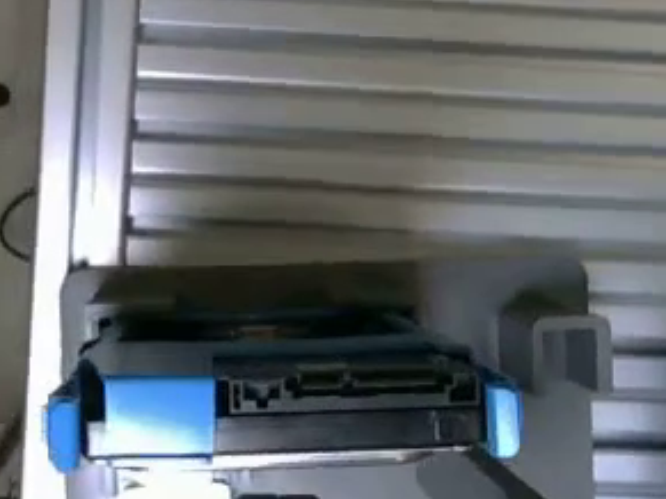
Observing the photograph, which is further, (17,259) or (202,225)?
(17,259)

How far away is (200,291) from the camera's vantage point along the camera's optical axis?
14.11 inches

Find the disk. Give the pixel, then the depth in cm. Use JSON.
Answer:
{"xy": [282, 410], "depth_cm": 22.1}

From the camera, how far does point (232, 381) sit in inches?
8.62

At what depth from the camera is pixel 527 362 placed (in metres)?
0.356

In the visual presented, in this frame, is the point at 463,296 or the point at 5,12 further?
the point at 5,12

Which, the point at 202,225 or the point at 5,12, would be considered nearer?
the point at 202,225

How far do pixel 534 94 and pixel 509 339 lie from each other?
103 millimetres

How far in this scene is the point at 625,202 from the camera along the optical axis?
39.6 cm

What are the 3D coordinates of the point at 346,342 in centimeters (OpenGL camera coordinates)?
(0.3, -2.6, -26.4)

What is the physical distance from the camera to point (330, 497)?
1.238 ft

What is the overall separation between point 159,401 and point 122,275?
156 mm

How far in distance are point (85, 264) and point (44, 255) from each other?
0.017 meters

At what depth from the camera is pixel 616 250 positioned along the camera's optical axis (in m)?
0.397

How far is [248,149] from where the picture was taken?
0.371 metres

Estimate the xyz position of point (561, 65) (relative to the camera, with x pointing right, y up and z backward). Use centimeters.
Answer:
(9.5, 7.8, -38.9)

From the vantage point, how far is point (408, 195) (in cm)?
38.2

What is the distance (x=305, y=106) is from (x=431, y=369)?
171mm
